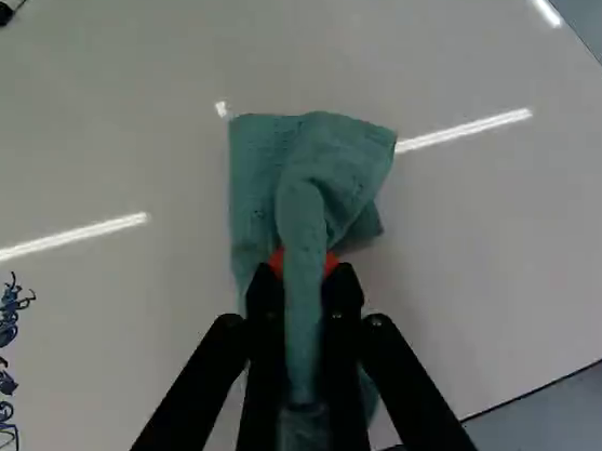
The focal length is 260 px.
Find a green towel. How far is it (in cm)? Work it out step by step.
Location: (307, 174)
Edge pixels: (312, 113), (312, 402)
Span in the image = 402 - 113 = 289 px
Physical span: about 15.8 cm
Distance = focal length * physical span / span in the image = 260 * 15.8 / 289 = 14.2 cm
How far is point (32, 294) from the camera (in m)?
0.209
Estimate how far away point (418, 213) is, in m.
0.220
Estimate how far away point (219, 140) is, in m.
0.245
